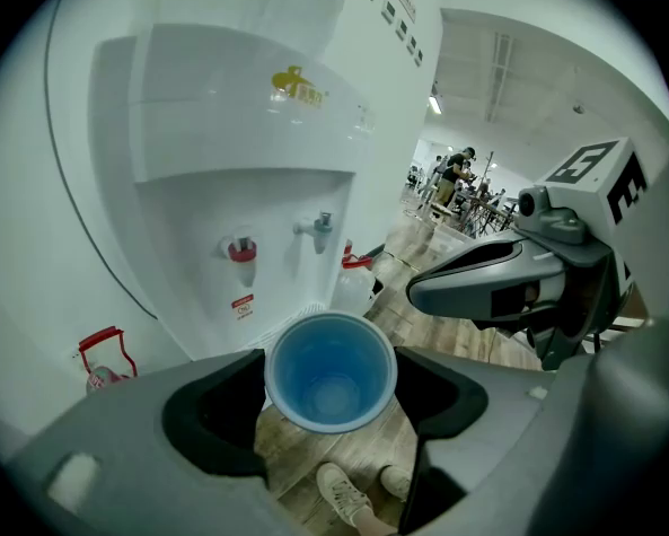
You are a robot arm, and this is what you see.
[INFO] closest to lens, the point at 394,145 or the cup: the cup
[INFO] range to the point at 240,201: 13.2 cm
